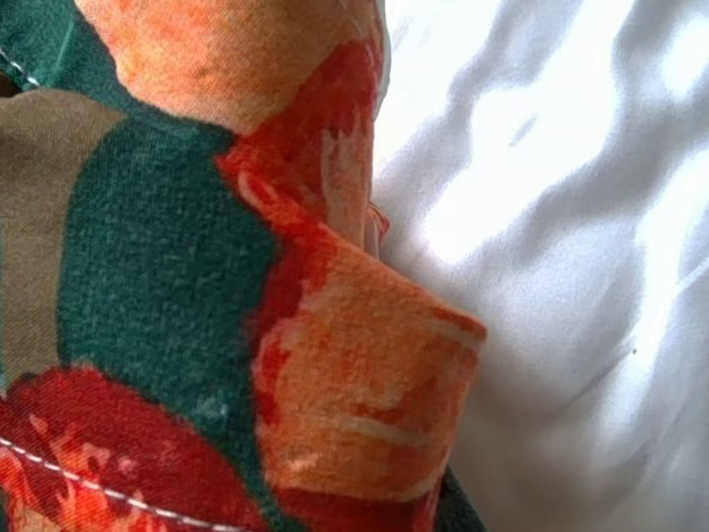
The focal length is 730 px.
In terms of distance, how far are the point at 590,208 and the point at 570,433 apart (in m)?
0.059

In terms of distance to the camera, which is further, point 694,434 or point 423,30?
point 423,30

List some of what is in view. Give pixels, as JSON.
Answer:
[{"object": "shirt", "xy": [172, 363]}]

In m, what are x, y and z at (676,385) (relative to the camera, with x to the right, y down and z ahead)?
(0.075, 0.029, 0.187)

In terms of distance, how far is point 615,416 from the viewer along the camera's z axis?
7.33 inches

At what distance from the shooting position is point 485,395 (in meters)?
0.191

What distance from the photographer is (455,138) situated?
0.216 m

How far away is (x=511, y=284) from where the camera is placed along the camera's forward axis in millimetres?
200

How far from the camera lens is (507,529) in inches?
7.14

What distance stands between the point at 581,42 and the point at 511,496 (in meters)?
0.124

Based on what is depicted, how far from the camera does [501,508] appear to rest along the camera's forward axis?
18.3 cm

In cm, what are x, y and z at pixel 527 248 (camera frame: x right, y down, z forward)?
(4.4, -0.4, 20.2)

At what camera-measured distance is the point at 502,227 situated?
0.205m

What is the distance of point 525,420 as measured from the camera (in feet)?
0.619

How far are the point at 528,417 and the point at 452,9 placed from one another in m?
0.121
